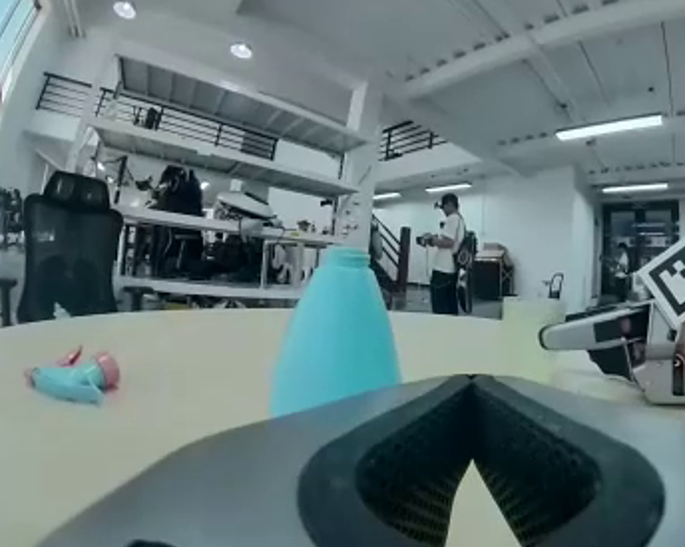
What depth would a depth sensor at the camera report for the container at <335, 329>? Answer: Approx. 0.15m
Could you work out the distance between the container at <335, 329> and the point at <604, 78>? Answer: Approx. 3.45m
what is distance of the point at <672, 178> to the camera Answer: Approx. 2.69m
